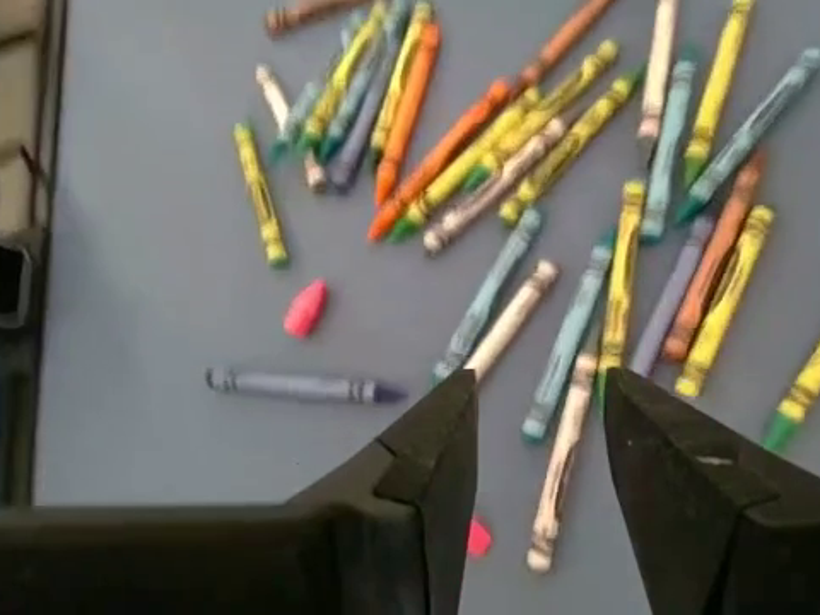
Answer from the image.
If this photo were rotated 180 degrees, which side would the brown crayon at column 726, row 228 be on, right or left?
left
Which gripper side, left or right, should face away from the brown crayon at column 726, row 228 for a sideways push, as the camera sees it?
left
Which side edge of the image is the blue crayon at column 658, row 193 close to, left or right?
right
